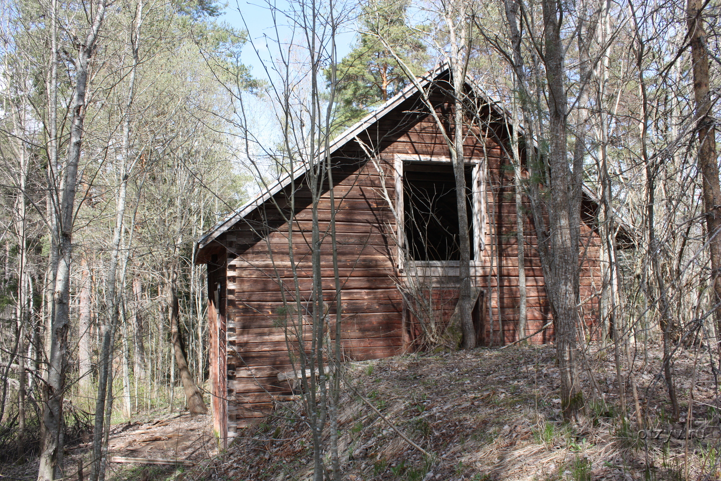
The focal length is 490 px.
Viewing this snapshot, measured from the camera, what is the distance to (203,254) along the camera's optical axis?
964 centimetres

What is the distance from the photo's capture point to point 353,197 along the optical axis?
8414 millimetres

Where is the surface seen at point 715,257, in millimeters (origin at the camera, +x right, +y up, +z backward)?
(2470, -117, -3387)

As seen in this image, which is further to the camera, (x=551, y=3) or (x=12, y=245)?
(x=12, y=245)

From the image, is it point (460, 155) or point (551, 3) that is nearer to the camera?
point (551, 3)

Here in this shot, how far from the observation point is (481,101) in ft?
30.3

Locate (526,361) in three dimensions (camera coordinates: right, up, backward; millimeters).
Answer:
(2358, -1705, -6898)

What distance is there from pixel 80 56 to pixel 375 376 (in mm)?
5735

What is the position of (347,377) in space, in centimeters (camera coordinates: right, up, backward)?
(-19, -193, -688)

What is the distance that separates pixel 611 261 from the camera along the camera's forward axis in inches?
149

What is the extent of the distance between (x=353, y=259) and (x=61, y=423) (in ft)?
15.1

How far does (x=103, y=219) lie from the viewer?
13.9 metres

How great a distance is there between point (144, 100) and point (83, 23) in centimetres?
642

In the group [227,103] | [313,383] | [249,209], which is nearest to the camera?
[313,383]

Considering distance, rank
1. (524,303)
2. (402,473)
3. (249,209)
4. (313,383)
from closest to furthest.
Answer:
(313,383) → (402,473) → (249,209) → (524,303)

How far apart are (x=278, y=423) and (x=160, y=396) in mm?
12376

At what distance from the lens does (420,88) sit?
7918 millimetres

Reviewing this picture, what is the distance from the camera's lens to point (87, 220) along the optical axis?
1367 cm

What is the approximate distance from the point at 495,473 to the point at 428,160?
19.1ft

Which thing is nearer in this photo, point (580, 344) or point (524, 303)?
point (580, 344)

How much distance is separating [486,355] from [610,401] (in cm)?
319

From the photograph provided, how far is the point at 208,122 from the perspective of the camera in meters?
15.3

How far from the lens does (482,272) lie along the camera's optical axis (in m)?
8.71
